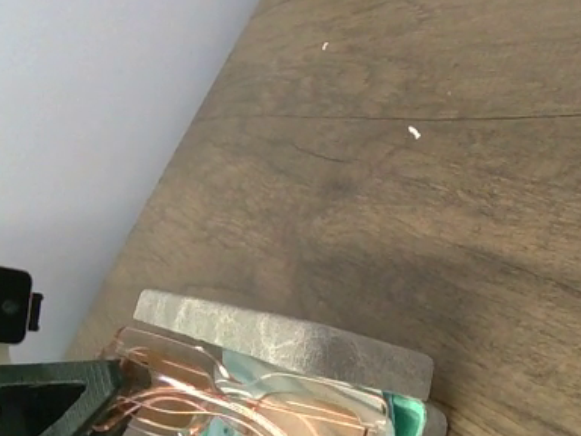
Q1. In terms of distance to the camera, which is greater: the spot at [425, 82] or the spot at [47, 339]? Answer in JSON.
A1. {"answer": "spot at [47, 339]"}

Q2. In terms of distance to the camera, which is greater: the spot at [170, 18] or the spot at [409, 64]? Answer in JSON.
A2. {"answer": "spot at [170, 18]"}

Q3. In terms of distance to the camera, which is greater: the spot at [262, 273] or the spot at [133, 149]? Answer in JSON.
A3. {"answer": "spot at [133, 149]"}

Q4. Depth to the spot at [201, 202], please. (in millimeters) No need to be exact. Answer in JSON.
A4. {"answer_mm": 545}

